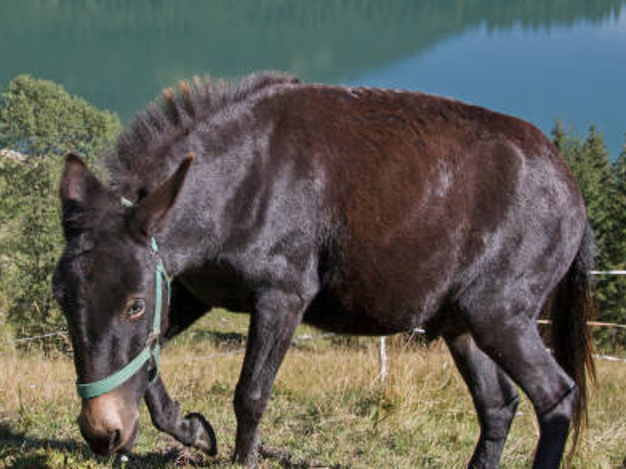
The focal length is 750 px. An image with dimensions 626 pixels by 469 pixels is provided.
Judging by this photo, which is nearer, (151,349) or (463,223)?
(151,349)

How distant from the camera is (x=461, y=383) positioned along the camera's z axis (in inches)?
323

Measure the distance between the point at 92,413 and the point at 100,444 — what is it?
15 centimetres

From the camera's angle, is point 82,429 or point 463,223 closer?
point 82,429

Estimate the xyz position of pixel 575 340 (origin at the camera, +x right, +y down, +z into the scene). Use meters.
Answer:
(1.82, 0.73, 5.27)

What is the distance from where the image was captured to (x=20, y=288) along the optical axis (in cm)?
2528

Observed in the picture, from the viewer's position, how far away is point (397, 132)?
4633 millimetres

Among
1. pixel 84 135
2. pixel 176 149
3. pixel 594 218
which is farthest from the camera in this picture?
pixel 594 218

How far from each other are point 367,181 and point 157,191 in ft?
4.43

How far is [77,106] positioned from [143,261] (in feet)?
87.1

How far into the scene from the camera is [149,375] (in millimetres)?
3799

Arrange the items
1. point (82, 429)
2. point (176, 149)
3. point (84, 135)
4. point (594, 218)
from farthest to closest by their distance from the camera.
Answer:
point (594, 218) > point (84, 135) > point (176, 149) > point (82, 429)

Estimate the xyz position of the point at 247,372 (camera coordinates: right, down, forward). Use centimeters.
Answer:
(-37, 78, 422)

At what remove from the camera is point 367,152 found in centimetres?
450

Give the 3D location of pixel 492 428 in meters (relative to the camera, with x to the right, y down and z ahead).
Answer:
(1.24, 1.34, 5.22)

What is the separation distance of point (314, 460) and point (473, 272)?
1627 mm

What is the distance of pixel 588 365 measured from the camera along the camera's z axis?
5338mm

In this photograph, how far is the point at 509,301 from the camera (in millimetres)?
4628

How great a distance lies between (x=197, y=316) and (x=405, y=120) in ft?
5.80

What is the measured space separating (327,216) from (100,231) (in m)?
1.35

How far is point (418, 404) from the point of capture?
279 inches

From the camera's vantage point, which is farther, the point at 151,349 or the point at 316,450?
the point at 316,450

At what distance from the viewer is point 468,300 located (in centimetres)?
465
